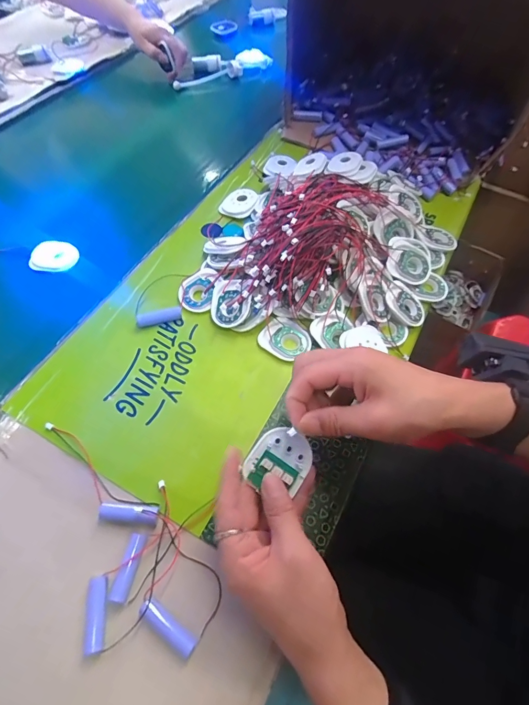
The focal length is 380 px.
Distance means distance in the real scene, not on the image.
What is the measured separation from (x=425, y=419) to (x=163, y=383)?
10.17 inches

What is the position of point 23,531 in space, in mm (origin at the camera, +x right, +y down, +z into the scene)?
(-209, 155, 327)

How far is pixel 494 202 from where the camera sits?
1.096 meters

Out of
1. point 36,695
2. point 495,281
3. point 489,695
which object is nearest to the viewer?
point 36,695

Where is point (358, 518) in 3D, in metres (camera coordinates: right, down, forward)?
(0.106, 0.185, 0.421)

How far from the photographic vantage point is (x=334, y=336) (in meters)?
0.428

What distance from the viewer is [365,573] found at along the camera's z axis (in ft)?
1.307

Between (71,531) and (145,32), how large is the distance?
2.981 ft

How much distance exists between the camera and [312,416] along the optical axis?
30.3 centimetres

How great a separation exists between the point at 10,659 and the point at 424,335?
1.044 metres

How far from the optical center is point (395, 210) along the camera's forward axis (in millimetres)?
482

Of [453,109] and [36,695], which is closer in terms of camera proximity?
[36,695]

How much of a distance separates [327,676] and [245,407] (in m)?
0.221

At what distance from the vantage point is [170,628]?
0.290 m

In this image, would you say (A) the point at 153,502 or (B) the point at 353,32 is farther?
(B) the point at 353,32

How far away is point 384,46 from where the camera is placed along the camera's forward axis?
2.111 ft

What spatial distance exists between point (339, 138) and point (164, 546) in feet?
2.109

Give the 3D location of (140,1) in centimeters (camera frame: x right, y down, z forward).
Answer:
(-32.1, -91.2, 97.9)

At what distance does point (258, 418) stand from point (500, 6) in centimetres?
65.4

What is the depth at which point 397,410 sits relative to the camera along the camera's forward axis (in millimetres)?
275

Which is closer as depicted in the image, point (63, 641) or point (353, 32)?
point (63, 641)

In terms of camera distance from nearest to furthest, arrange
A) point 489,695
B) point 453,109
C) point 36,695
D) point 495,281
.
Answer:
point 36,695 → point 489,695 → point 453,109 → point 495,281

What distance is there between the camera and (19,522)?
1.082 feet
